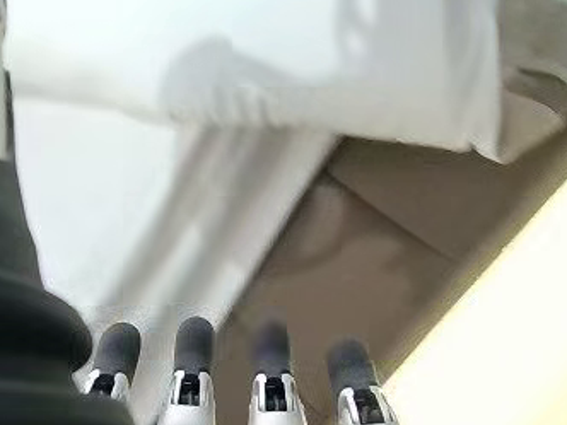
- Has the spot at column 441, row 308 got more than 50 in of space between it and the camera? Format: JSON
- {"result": false}
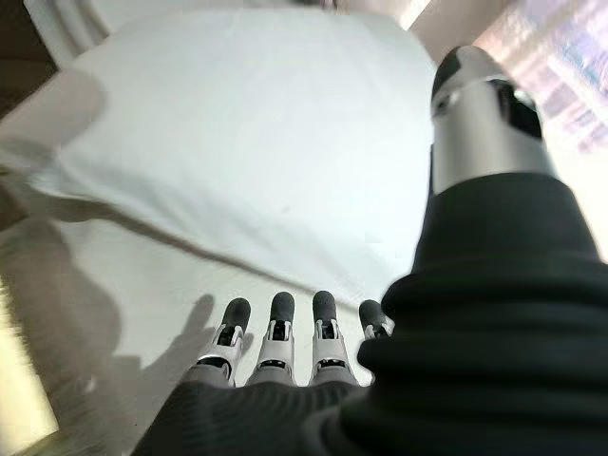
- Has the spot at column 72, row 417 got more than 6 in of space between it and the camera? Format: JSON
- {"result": true}
